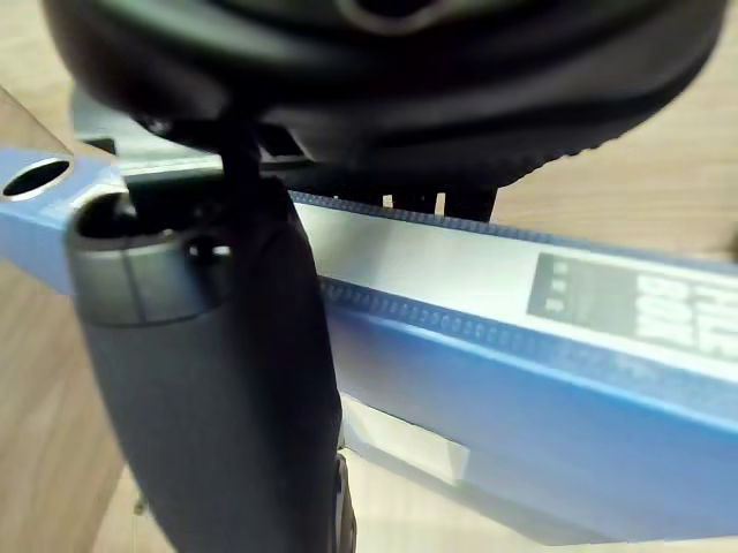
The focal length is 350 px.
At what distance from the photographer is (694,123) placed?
22.0 cm

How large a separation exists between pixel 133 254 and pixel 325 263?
0.147ft

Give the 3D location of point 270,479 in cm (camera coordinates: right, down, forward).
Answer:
(-1.8, 3.4, 6.0)

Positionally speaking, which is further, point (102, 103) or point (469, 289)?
point (469, 289)

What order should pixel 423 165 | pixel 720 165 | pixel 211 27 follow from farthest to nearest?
pixel 720 165 → pixel 423 165 → pixel 211 27

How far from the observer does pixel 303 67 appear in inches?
1.64

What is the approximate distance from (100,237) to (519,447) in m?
0.106

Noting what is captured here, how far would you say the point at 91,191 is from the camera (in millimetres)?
111

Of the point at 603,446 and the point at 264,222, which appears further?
the point at 603,446

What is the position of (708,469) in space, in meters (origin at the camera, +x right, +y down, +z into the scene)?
(0.066, 0.038, 0.068)

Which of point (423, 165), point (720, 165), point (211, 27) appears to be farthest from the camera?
point (720, 165)

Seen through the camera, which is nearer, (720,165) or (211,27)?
(211,27)

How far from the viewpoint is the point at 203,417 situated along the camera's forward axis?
53 millimetres

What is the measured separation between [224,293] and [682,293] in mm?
82

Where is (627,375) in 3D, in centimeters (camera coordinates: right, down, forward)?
(4.4, 1.6, 6.1)

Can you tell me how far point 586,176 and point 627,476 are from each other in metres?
0.248

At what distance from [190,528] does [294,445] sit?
0.088 feet

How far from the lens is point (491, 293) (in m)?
0.075

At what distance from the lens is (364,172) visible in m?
0.066

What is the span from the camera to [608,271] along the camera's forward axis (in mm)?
72

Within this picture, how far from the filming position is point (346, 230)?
9.0cm

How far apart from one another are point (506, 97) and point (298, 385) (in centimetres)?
5.4

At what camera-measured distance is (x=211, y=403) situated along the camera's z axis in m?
0.052
